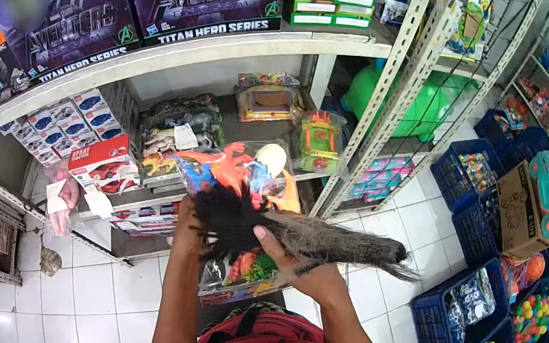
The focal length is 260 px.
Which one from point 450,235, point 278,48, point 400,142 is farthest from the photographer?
point 450,235

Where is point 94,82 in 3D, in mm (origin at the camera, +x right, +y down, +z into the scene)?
(-265, -144, 308)

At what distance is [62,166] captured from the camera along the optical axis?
2.059 feet

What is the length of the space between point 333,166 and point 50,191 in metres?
0.87

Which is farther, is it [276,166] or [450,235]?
[450,235]

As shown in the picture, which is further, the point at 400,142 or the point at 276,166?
the point at 400,142

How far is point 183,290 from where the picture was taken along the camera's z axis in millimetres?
307

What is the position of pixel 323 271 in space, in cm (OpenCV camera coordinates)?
(5.1, 9.9, 24.5)

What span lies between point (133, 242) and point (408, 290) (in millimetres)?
1606

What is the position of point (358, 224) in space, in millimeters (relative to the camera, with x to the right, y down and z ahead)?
(526, 316, 1537)

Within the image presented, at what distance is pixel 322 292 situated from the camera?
0.804 ft

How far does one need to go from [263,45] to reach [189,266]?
1.072 feet

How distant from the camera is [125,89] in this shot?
2.410 feet

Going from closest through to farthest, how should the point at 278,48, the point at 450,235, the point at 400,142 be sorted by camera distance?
the point at 278,48 → the point at 400,142 → the point at 450,235

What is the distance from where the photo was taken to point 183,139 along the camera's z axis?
24.82 inches

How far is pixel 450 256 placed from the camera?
1491 mm

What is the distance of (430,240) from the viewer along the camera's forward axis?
1.57 meters

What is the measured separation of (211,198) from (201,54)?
0.676 feet

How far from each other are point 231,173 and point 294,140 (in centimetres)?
49.1

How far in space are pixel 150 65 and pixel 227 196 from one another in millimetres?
221

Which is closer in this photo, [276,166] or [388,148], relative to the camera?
[276,166]

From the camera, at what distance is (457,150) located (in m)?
1.48

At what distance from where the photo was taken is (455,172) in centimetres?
158.8
